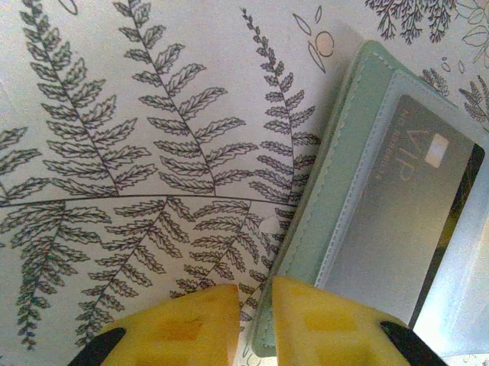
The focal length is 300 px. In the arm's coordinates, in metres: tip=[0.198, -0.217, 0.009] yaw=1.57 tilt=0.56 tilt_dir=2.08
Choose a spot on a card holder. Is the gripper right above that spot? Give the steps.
Card holder: pixel (377, 80)
Going straight down, the gripper lands at: (251, 291)
Offset right in the image ≈ 0.042 m
Offset up in the image ≈ 0.065 m
Image right, in the arm's axes = (cos(yaw), sin(yaw)) = (cos(1.57), sin(1.57)) = (0.001, 1.000)
Image up, in the arm's axes = (-sin(yaw), cos(yaw)) = (-1.000, 0.001)
Move = offset right * image right + offset up * image up = 0.042 * (0.001, 1.000) + 0.065 * (-1.000, 0.001) = (-0.065, 0.042) m
Target = tip + move = (0.198, -0.217) + (-0.065, 0.042) = (0.133, -0.175) m
Distance to move = sqrt((-0.065)^2 + 0.042^2) = 0.077 m
Lined up (within 0.02 m)? 0.077 >= 0.02, so no
